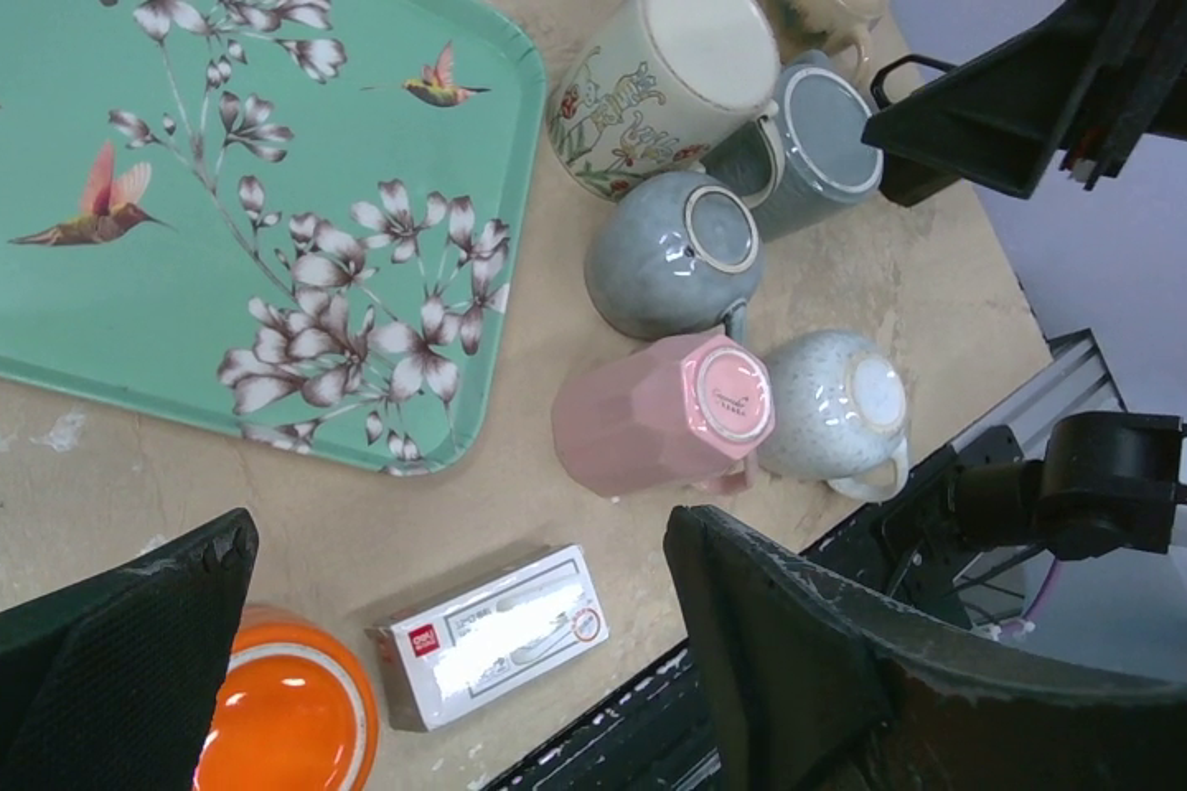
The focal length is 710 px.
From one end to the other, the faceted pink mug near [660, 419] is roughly twelve centimetres.
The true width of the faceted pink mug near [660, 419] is eight centimetres.
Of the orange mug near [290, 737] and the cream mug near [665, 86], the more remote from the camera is the cream mug.
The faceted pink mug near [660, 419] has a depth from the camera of thirty-five centimetres.
